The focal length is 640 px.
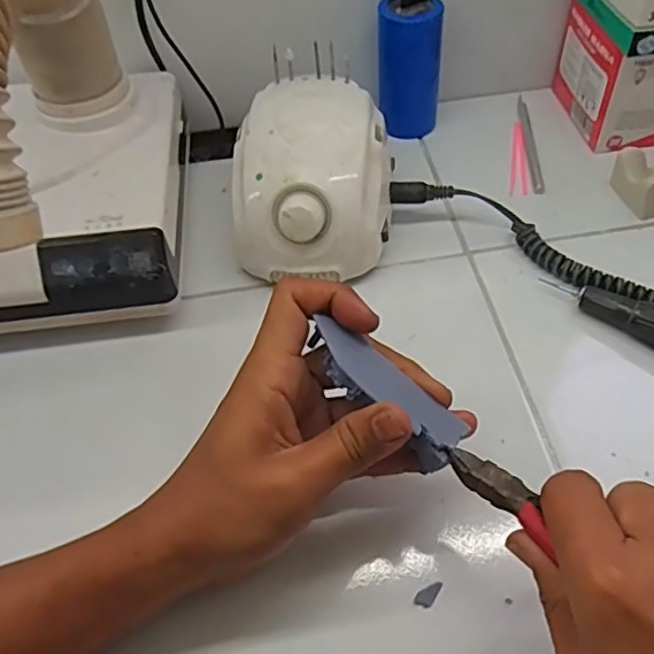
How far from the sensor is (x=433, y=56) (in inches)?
20.20

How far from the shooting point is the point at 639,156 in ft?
1.548

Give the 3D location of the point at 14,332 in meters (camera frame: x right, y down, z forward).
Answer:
(-0.198, 0.004, 0.418)

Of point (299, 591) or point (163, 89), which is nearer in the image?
point (299, 591)

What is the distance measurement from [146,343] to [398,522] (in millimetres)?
206

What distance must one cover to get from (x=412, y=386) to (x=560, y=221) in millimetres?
232

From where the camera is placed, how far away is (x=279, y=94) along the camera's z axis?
0.455 m

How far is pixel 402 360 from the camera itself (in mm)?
317

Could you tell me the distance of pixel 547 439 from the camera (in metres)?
0.364

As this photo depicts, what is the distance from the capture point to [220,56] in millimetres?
486

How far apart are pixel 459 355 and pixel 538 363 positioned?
0.161ft

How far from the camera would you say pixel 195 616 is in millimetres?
310

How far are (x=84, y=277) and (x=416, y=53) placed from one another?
30.5cm

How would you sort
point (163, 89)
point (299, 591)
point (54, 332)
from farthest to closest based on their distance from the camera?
point (163, 89)
point (54, 332)
point (299, 591)

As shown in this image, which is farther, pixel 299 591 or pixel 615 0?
pixel 615 0

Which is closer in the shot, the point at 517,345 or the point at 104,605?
the point at 104,605

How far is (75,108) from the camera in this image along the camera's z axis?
44.4cm

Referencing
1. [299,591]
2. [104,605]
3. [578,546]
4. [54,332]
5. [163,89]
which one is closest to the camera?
[578,546]

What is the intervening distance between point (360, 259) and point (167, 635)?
0.249 m

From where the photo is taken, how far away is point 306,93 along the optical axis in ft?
1.482

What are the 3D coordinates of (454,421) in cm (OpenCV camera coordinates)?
(6.2, 4.5, 30.7)

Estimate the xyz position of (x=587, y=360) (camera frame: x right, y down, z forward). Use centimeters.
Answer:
(16.1, 2.1, 39.0)

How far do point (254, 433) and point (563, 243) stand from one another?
27.4 centimetres
